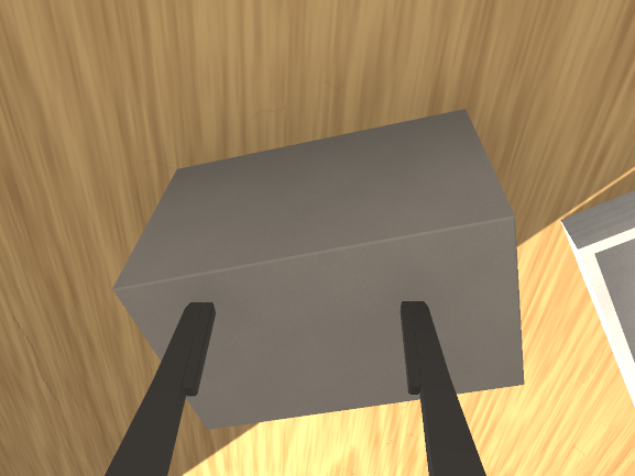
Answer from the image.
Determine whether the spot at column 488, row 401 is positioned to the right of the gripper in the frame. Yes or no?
yes
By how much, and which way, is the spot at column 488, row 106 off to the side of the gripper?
right by 0.05 m
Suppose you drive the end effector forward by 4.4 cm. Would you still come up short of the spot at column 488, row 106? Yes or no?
yes
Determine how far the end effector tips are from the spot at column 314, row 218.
0.02 m
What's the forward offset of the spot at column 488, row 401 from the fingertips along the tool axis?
0.04 m
